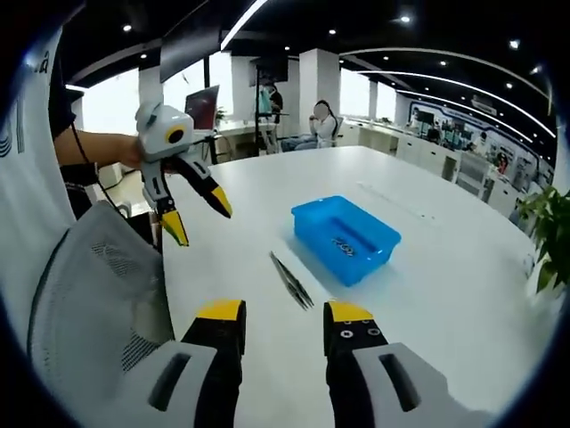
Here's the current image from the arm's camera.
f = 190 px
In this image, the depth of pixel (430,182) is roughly 65.8 centimetres.
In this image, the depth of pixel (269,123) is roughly 225.1 centimetres.
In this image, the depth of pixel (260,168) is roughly 69.8 centimetres.
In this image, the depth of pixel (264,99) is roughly 170.5 centimetres.
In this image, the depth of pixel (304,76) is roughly 357.1 centimetres.
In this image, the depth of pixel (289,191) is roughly 51.8 centimetres.
